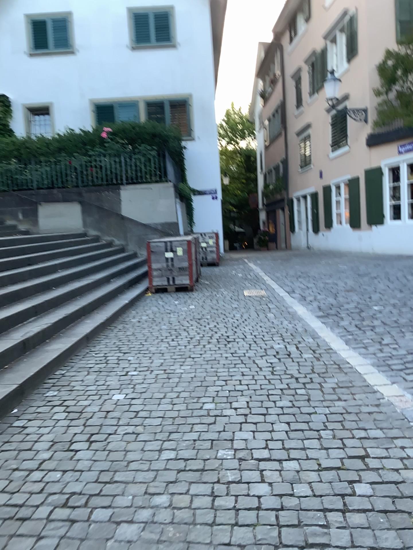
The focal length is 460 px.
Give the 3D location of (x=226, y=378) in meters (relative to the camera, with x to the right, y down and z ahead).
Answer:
(0.17, 0.90, 3.74)

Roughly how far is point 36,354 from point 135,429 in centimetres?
167

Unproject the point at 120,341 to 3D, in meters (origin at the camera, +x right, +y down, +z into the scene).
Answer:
(-0.92, 0.78, 4.91)

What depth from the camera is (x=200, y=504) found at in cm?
207

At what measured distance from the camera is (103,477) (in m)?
2.33

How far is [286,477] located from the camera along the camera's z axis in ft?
7.39

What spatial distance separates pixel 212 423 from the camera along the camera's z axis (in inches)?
114

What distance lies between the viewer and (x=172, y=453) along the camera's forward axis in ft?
8.30

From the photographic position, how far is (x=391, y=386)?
11.0 feet

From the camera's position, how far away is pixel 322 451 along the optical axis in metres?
2.48

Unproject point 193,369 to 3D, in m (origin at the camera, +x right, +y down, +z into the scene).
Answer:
(-0.10, 0.88, 3.99)

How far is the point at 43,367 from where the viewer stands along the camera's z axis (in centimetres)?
393

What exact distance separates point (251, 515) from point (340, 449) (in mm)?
746

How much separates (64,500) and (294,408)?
5.17ft

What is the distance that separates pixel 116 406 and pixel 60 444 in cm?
59

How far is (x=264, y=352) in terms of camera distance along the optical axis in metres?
4.41
